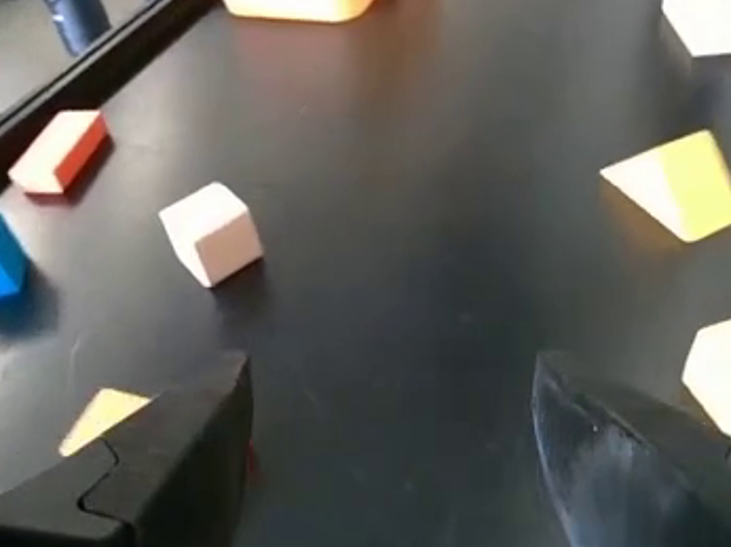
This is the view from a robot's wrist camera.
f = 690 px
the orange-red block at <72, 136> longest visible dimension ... 6.6 cm
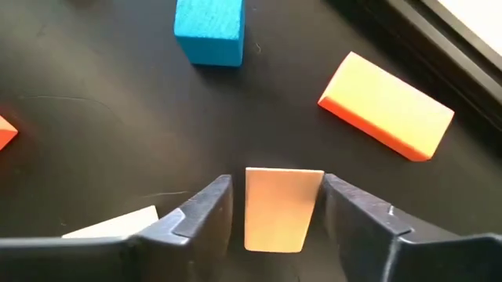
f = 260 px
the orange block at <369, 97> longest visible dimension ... 5.8 cm
